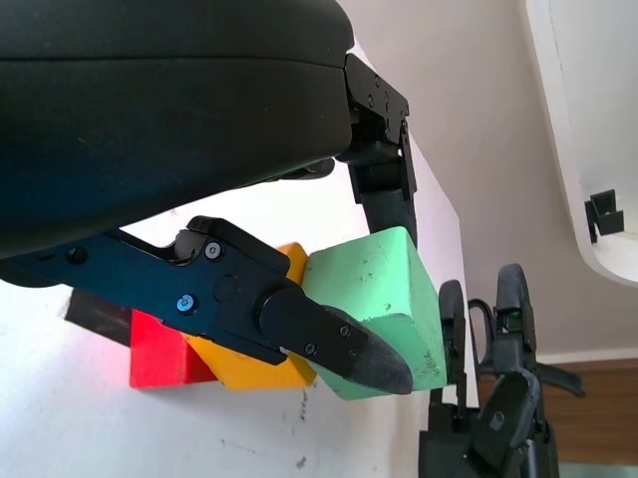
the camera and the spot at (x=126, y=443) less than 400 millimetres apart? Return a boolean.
True

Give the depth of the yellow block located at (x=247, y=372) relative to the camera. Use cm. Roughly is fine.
It's roughly 16 centimetres from the lens.

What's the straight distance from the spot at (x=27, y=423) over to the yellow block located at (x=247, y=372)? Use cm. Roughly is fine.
Around 9 centimetres, point to point.

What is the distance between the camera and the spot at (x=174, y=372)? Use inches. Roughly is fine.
That's 7 inches.

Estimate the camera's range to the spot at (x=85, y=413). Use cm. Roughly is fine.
The depth is 17 centimetres.

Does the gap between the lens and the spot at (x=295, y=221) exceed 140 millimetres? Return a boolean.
True

